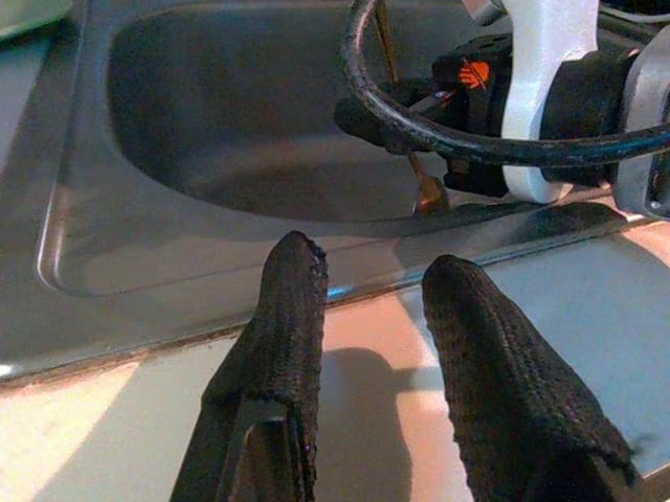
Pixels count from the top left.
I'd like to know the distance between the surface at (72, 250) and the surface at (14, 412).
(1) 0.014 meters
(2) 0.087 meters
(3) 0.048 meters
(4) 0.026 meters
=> 3
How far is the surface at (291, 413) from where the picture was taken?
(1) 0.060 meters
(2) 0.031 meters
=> 1
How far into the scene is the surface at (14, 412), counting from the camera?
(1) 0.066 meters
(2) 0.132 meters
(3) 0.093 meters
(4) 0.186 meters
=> 3
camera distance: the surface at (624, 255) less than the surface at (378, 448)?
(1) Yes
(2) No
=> 2
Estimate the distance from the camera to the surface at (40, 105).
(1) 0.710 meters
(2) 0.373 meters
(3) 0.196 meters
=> 3
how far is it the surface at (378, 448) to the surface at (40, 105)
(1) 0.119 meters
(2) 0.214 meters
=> 2
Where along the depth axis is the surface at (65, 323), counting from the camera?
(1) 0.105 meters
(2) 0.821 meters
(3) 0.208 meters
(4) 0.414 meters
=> 1
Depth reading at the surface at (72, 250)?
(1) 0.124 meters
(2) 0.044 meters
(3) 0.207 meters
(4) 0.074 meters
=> 1
